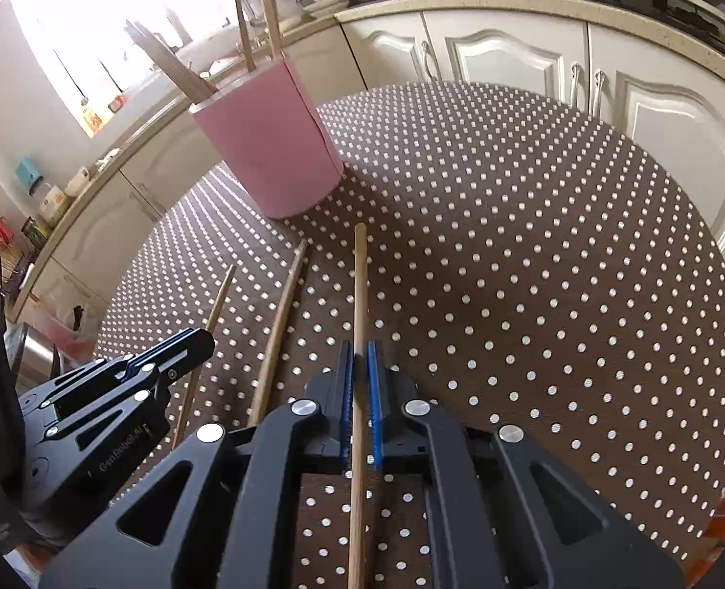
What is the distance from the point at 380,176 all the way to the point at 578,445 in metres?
0.21

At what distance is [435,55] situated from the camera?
1.858 feet

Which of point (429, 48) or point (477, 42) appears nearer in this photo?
point (477, 42)

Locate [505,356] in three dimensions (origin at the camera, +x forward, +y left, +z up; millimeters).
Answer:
(122, -63, -28)

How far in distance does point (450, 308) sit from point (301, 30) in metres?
1.03

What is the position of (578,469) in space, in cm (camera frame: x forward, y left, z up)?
(8.3, -8.6, -7.3)

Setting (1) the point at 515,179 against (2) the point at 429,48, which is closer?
(1) the point at 515,179

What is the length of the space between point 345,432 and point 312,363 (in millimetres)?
80

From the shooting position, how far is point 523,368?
0.12 meters

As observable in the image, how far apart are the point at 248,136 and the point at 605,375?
23.9 centimetres

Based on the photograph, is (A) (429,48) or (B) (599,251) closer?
(B) (599,251)

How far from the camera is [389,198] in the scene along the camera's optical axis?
0.20m

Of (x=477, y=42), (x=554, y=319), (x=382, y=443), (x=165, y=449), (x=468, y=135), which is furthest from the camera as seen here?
(x=477, y=42)

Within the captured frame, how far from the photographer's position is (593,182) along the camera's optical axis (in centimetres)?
14.6

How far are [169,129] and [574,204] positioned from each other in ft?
3.28

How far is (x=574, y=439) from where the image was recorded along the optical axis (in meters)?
0.09

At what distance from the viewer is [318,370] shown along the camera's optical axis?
15.0 cm

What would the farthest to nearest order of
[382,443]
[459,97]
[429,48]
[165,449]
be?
[429,48], [459,97], [165,449], [382,443]

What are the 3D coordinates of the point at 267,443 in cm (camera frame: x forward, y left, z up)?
(6.5, 2.3, -3.7)

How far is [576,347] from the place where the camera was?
109 millimetres

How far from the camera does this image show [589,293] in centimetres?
11.8

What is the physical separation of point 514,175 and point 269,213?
187 millimetres

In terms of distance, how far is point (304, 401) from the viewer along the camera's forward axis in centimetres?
8.3
